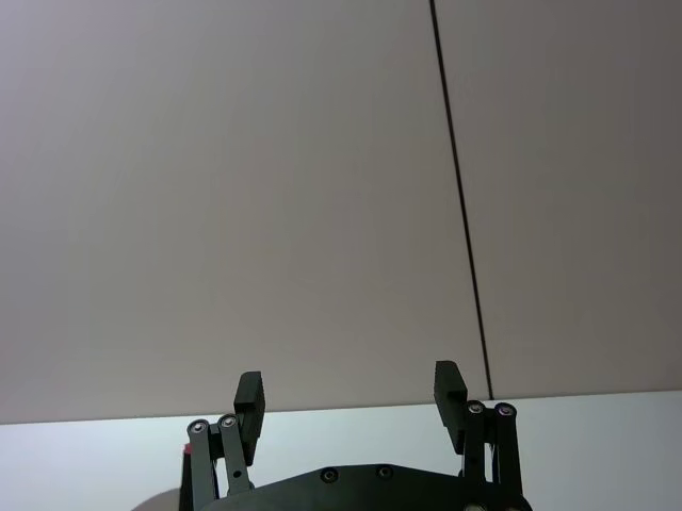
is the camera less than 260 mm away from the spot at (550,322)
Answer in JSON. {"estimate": false}
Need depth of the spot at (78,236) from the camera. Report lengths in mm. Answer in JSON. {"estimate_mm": 510}
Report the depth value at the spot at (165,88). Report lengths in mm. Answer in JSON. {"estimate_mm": 416}
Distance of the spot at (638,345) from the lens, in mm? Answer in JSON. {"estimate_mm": 416}
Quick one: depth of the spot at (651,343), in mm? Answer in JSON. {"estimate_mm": 412}
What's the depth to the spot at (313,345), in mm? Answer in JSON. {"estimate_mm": 500}
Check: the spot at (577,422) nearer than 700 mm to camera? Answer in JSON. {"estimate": true}
